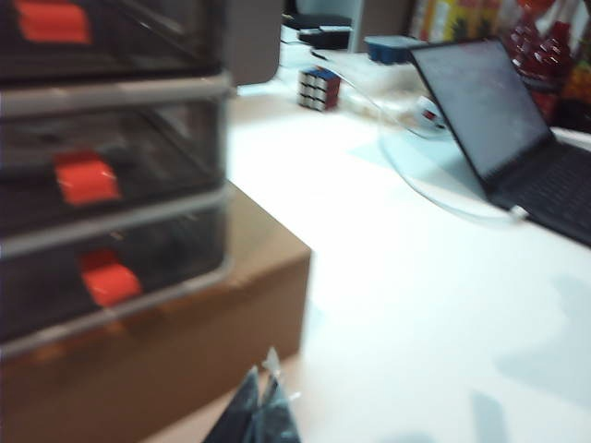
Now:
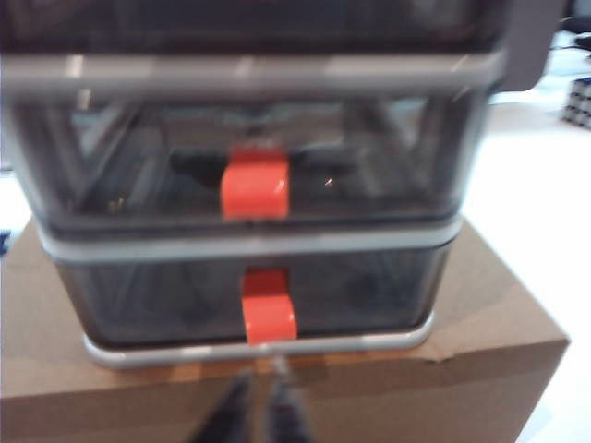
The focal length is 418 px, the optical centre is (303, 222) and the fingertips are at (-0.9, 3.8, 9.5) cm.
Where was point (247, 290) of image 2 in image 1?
[85, 267]
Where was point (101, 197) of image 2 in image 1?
out of view
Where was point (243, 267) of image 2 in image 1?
[74, 252]
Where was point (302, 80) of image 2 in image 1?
[101, 99]
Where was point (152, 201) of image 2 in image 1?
out of view
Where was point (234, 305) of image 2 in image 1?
[75, 285]
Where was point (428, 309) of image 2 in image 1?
[223, 252]
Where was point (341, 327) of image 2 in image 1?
[165, 280]
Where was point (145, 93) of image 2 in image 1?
out of view
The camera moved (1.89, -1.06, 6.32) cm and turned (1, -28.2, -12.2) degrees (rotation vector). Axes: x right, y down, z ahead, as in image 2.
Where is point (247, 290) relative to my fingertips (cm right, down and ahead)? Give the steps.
In image 1: (85, 267)
Lens distortion: small
Without the rotation = (85, 267) rotated by (-1, 28.2, 12.2) degrees = (302, 248)
Parallax in x = 302 - 247 = 55 px
Pixels from centre = 302 - 303 = -1 px
Depth = (focal length * move right - pixels from centre * move ahead) / parallax = (418 * 1.89 - (-1) * 6.32) / 55 = (790.02 - (-6.32)) / 55 = 796.34 / 55 = 14.5 cm
Right of the camera = (x - centre x) * depth / focal length = (247 - 303) * 14.5 / 418 = -1.9 cm
Down from the camera = (y - centre y) * depth / focal length = (290 - 222) * 14.5 / 418 = 2.4 cm
From the fingertips = (right, down, depth) - fingertips = (-1.9, 2.4, 14.5) - (-0.9, 3.8, 9.5) = (-1.0, -1.4, 5.0) cm
Between the fingers? no
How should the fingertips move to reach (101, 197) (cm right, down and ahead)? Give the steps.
In image 1: out of view, so can't triangulate
Depth: about 12.1 cm
Right of the camera = (x - centre x) * depth / focal length = (101 - 303) * 12.1 / 418 = -5.8 cm
Down from the camera = (y - centre y) * depth / focal length = (197 - 222) * 12.1 / 418 = -0.7 cm
From the fingertips = (right, down, depth) - fingertips = (-5.8, -0.7, 12.1) - (-0.9, 3.8, 9.5) = (-4.9, -4.5, 2.6) cm
Between the fingers? no
